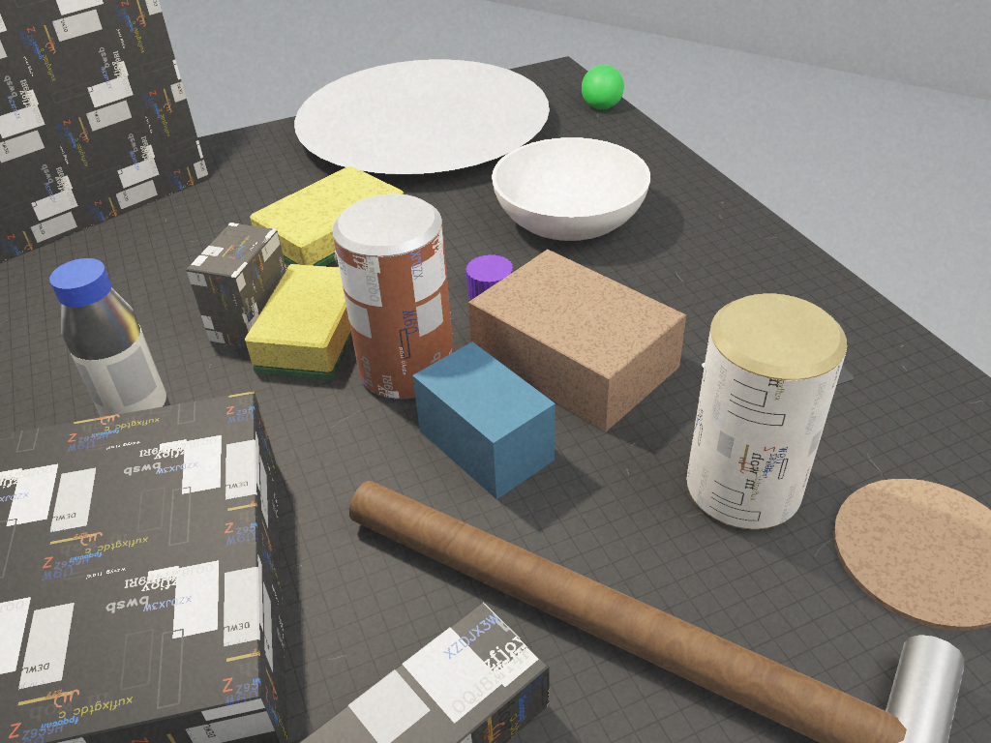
From the lens, the box @ [578, 337] is about 55.9 centimetres away.
The range from the camera to the surface at [190, 98] is 316.8 centimetres.
The coaster @ [918, 551] has a depth from the camera of 47.9 centimetres.
